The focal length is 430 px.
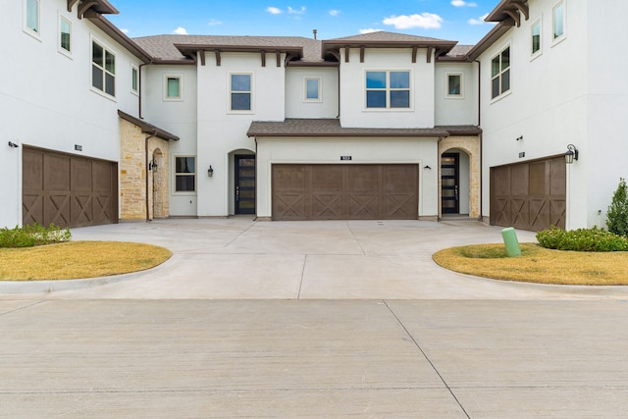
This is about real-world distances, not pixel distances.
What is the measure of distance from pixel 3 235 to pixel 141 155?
8861 mm

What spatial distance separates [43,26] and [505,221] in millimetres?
17320

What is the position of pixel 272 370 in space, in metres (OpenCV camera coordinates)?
(-0.38, 1.45, 3.87)

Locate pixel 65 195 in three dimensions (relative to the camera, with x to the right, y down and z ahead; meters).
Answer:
(-8.48, -0.47, 14.62)

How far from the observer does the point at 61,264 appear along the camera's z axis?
318 inches

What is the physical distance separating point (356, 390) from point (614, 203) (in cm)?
1105

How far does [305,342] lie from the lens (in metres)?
4.59

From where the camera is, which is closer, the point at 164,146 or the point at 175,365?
the point at 175,365

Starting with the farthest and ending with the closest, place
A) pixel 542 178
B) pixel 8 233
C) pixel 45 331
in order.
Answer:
1. pixel 542 178
2. pixel 8 233
3. pixel 45 331

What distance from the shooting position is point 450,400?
3295 mm

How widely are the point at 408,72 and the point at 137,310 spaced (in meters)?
17.0

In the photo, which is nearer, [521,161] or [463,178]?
[521,161]

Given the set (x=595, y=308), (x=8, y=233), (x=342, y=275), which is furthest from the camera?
(x=8, y=233)

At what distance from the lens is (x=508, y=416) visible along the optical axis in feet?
10.0

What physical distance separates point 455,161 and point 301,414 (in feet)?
67.8

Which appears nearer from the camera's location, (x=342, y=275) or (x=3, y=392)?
(x=3, y=392)

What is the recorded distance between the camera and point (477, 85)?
65.0 feet

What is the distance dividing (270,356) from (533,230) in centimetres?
1313

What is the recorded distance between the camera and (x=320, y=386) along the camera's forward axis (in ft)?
11.6

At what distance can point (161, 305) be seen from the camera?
622 centimetres

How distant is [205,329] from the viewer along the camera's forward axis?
5.08m

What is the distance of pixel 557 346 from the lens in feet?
14.6

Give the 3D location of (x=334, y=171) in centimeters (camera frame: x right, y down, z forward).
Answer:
(90, -172, 1927)
